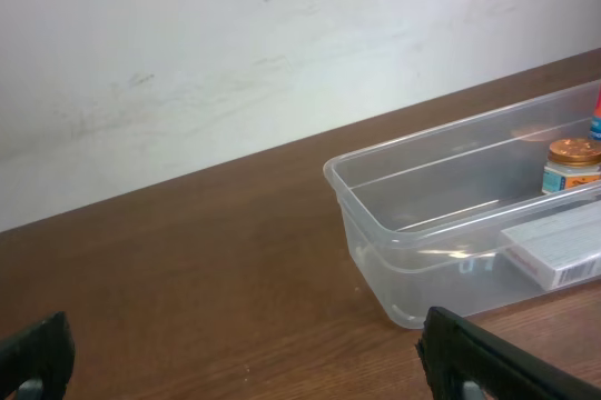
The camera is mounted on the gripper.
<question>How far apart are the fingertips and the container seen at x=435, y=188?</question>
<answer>31 cm.</answer>
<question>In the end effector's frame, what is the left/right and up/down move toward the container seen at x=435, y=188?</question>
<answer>Right by 18 cm; down by 7 cm.</answer>
